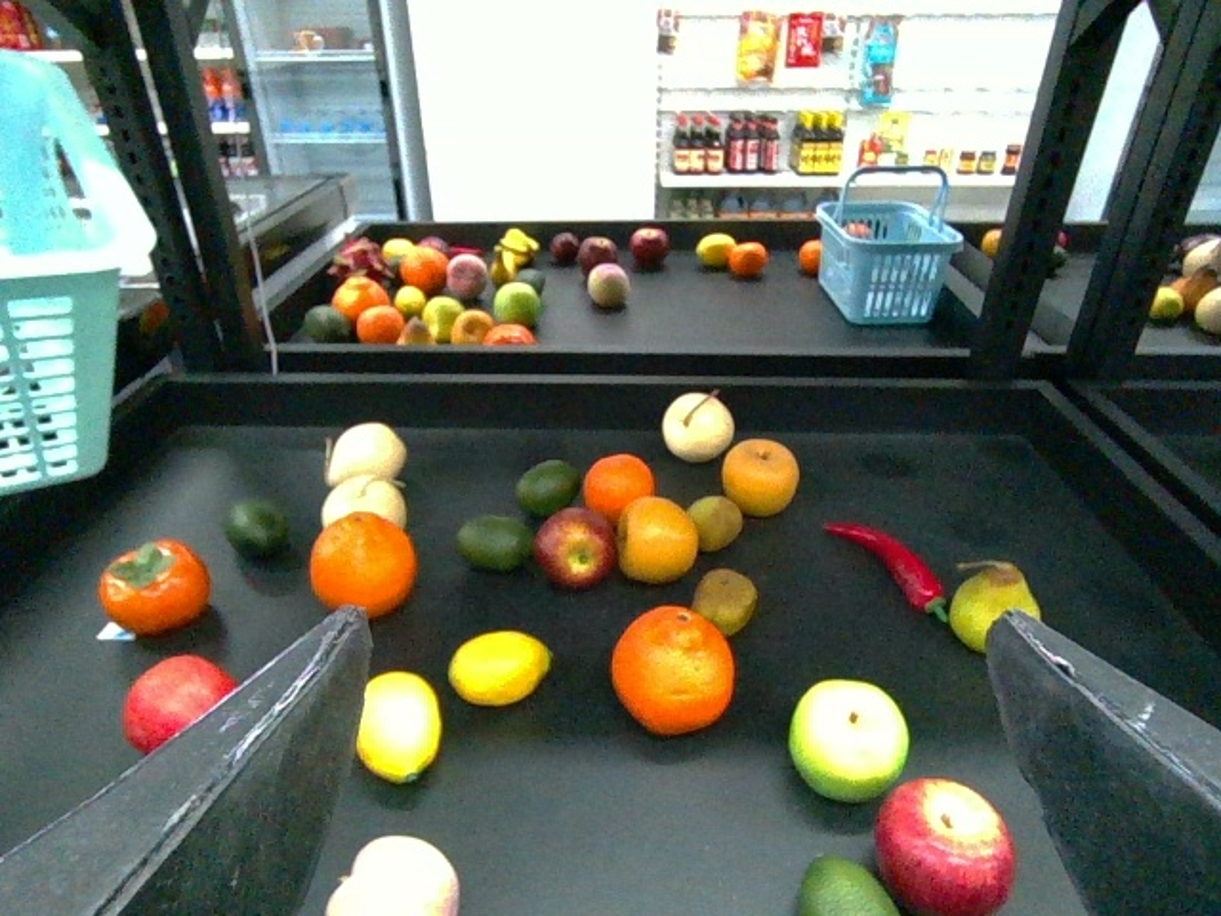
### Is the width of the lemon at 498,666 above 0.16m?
no

